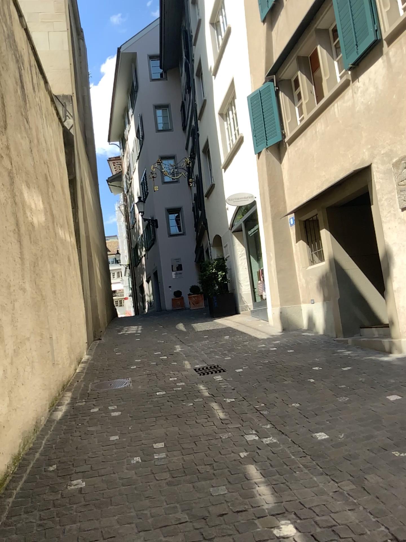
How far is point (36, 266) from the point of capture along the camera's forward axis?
4.70 metres

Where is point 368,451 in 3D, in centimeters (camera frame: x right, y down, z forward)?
(116, 129, 320)

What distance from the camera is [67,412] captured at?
452 centimetres

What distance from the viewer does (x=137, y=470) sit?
3158mm

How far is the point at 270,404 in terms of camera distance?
440cm

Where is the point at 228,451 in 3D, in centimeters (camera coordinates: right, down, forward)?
(19, 137, 340)

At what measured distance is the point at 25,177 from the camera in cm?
465

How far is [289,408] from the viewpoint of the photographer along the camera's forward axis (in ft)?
13.9

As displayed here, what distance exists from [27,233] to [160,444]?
241 centimetres

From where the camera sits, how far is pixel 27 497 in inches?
114

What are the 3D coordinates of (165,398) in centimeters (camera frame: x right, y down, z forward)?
(-42, 138, 486)

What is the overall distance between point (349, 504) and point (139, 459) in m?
1.50

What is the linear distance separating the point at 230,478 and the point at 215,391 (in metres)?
2.03

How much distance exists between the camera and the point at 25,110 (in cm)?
484

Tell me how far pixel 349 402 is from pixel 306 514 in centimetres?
185

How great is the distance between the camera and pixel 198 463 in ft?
10.5
